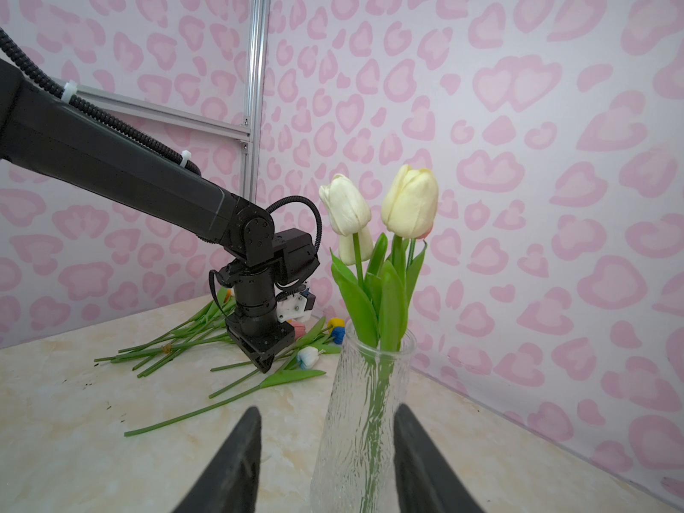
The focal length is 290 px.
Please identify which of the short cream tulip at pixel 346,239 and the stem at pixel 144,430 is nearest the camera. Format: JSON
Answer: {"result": "short cream tulip"}
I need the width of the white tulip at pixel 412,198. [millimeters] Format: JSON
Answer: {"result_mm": 34}
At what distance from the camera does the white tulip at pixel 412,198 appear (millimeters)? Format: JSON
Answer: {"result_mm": 186}
